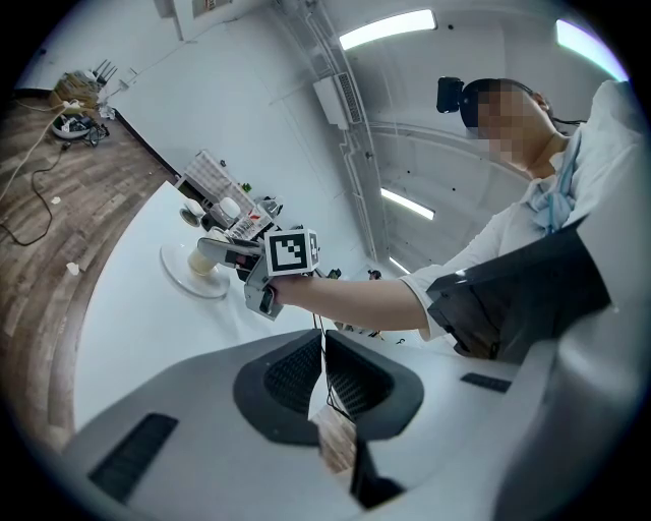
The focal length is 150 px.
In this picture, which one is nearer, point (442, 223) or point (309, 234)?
point (309, 234)

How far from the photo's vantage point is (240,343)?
224 millimetres

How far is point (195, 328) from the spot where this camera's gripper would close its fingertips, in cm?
20.5

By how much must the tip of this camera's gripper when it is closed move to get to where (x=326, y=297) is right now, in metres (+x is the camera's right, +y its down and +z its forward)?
(-0.006, 0.007, 0.122)

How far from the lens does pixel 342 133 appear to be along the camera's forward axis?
113.07 inches

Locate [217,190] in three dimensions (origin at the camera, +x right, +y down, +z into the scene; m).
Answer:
(-1.213, -0.759, 1.447)

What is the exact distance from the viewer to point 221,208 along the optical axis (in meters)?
0.371

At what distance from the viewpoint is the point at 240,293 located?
0.330m

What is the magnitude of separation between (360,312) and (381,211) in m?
4.732

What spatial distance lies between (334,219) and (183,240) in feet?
13.899

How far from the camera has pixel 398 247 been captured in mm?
5692

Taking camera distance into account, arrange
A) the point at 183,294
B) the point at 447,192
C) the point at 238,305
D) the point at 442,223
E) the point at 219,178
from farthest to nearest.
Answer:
1. the point at 442,223
2. the point at 447,192
3. the point at 219,178
4. the point at 238,305
5. the point at 183,294

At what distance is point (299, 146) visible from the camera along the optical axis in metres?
2.622

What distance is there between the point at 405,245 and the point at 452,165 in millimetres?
3719

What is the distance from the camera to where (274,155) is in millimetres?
2489

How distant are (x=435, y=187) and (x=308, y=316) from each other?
11.320ft

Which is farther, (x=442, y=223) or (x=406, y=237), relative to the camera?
(x=406, y=237)

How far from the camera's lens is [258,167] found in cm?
247.5

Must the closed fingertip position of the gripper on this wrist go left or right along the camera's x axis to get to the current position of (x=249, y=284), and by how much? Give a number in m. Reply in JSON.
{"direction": "left", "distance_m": 0.127}

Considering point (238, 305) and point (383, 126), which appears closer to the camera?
point (238, 305)

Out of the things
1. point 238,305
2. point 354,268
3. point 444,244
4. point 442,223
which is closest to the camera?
point 238,305

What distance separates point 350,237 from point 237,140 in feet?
13.752

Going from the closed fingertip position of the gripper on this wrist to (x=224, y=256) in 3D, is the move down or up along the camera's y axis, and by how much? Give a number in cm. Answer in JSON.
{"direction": "up", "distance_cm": 5.5}

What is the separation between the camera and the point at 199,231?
33.9 centimetres

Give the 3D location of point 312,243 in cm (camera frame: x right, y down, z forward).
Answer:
(-1.9, -2.3, 23.7)

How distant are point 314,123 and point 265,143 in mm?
1062

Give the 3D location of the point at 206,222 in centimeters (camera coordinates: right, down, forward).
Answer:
(-33.1, -10.1, 36.5)
